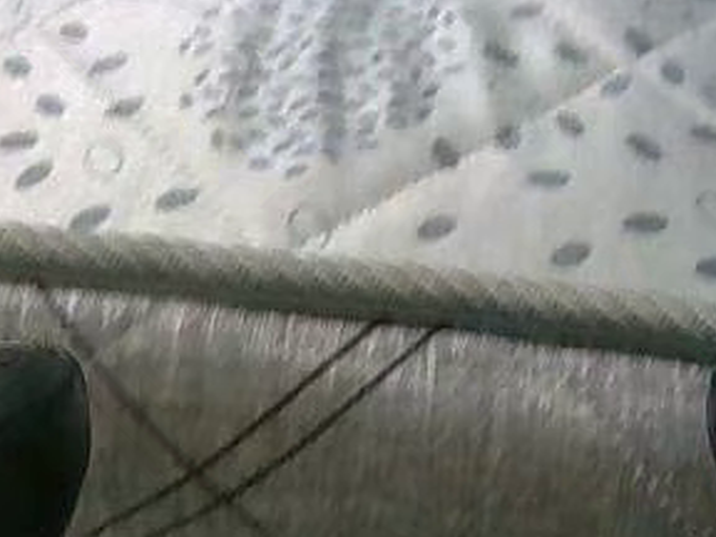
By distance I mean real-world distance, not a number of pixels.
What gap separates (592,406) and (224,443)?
7.0 centimetres

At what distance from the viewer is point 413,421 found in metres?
0.188

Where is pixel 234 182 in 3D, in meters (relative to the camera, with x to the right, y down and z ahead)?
(-0.025, -0.017, 0.209)

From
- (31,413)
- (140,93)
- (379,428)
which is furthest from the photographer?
(140,93)

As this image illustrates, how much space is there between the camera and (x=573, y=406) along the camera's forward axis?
0.608 feet

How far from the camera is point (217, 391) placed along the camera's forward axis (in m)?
0.191

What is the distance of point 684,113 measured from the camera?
222mm

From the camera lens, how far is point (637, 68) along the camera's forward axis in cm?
23.2

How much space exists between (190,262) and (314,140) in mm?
41

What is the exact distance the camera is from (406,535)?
198 millimetres

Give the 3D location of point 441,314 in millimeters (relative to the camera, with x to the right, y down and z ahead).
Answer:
(16, 9, 190)

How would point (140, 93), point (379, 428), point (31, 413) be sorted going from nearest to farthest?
point (31, 413), point (379, 428), point (140, 93)

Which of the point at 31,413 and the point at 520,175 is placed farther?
the point at 520,175

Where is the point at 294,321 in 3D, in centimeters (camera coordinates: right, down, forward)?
(-1.2, 1.0, 19.1)

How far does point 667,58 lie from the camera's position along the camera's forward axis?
234 mm

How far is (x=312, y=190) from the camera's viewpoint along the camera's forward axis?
0.208m

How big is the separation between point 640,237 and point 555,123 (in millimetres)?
35

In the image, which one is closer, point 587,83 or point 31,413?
point 31,413

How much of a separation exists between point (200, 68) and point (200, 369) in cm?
7.7

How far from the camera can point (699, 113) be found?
22.2 cm

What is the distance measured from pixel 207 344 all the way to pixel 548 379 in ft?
0.210

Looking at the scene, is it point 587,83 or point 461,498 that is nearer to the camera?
point 461,498

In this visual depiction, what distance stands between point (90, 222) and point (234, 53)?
0.189ft
